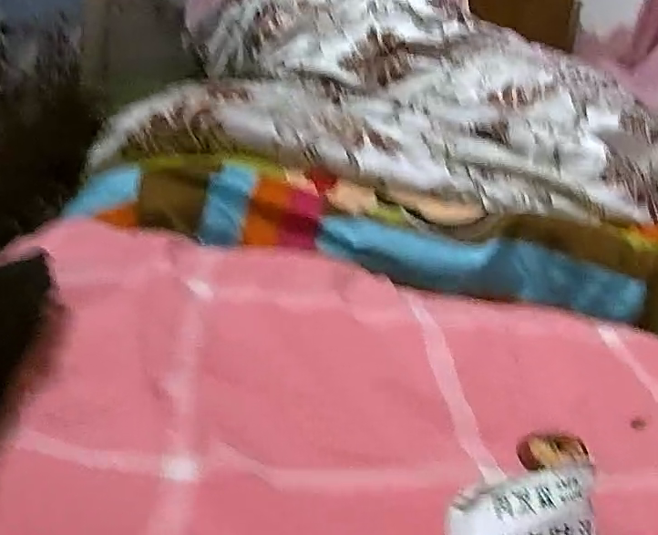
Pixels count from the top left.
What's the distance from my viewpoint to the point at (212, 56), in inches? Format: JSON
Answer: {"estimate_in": 51.1}
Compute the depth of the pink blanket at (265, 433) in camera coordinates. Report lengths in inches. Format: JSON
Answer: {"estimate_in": 7.1}
